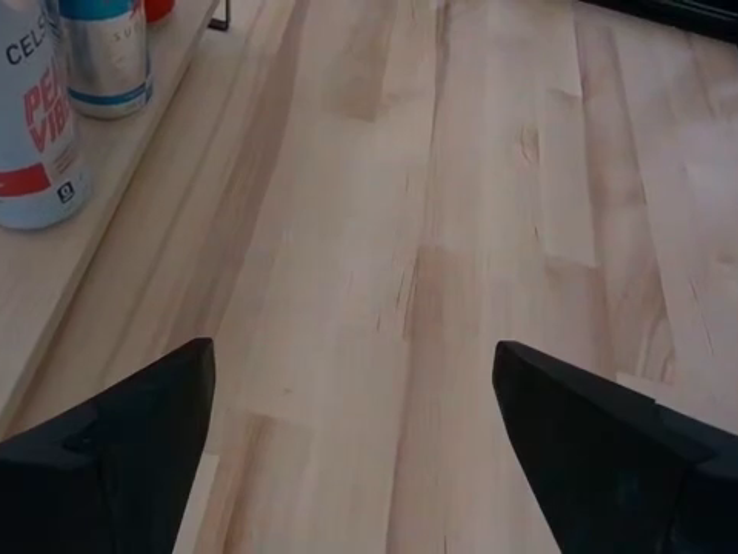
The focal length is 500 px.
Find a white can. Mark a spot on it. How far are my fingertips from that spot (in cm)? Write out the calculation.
Where the fingertips would meet: pixel (368, 369), depth ~ 11.0 cm
White can: pixel (105, 25), depth ~ 24.4 cm
Ahead = object depth - fingertip depth = 24.4 - 11.0 = 13.4 cm
Right of the fingertips ~ -11.7 cm
Down from the fingertips ~ -14.6 cm
Total distance = sqrt(ahead**2 + right**2 + down**2) = sqrt(13.4**2 + (-11.7)**2 + (-14.6)**2) = 23.0 cm
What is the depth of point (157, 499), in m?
0.073
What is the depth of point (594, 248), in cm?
36.9
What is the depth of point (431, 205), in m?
0.363
